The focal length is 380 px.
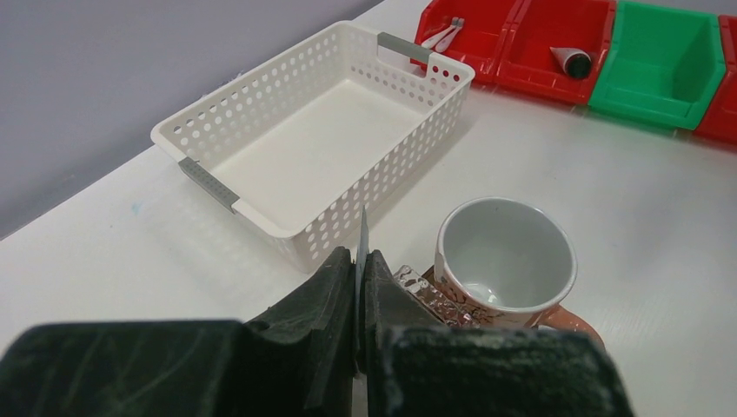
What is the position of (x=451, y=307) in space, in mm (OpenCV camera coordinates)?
(46, 57, 225)

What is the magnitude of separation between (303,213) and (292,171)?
0.214 feet

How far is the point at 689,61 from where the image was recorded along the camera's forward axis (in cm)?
49.5

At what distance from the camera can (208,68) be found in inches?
20.56

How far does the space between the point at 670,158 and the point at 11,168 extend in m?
0.741

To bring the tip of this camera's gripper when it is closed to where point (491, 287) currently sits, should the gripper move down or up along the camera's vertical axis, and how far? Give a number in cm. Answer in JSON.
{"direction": "down", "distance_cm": 4.3}

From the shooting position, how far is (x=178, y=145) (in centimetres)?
39.8

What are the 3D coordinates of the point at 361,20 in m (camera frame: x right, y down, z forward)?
(-0.021, -0.341, 0.666)

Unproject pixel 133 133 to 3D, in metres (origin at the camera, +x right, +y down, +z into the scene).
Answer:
(-0.310, -0.103, 0.483)

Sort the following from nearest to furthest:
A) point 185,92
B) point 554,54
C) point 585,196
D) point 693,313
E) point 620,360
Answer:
point 620,360, point 693,313, point 585,196, point 185,92, point 554,54

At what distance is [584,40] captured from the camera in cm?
56.4

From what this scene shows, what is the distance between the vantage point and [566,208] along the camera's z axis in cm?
40.4

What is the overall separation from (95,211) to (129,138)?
115 millimetres

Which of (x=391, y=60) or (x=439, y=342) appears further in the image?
(x=391, y=60)

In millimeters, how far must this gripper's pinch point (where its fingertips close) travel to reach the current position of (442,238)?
93

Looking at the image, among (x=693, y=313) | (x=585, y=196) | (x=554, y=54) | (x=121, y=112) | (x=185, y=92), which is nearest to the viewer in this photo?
(x=693, y=313)

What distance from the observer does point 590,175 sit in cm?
43.2

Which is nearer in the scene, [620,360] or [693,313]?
[620,360]

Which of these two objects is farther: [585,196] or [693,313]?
[585,196]

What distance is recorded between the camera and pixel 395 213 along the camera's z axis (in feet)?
1.326

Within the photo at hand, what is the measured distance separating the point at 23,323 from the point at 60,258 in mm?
68

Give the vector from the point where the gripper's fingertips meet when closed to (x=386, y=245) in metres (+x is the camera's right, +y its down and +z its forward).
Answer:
(0.018, 0.016, 0.231)

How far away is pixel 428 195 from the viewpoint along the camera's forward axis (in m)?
0.419

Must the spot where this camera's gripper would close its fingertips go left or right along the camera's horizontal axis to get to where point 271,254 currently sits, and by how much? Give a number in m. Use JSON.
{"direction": "left", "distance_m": 0.097}

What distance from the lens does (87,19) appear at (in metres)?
0.384

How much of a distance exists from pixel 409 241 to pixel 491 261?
116 mm

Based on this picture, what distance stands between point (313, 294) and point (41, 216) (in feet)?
1.560
